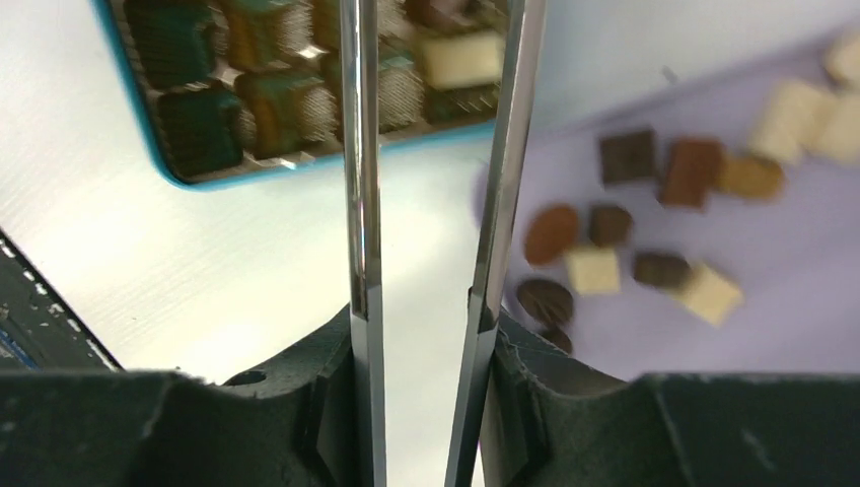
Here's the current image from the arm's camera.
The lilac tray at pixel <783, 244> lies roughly 0.210 meters from the fingertips.
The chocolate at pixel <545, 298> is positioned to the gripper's right.
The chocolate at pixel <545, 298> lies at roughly 0.246 meters from the camera.
